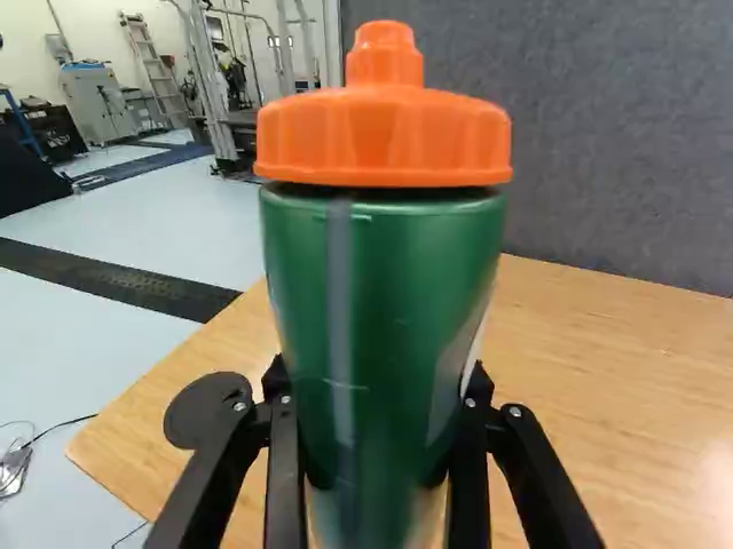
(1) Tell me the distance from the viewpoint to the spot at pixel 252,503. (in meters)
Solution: 0.246 meters
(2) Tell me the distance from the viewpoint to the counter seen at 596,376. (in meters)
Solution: 0.355 meters
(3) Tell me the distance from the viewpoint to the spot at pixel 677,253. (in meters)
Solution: 0.500 meters
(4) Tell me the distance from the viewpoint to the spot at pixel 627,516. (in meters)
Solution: 0.236 meters
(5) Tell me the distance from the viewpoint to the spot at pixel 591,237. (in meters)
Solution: 0.543 meters
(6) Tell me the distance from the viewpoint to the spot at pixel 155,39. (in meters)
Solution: 4.463 meters
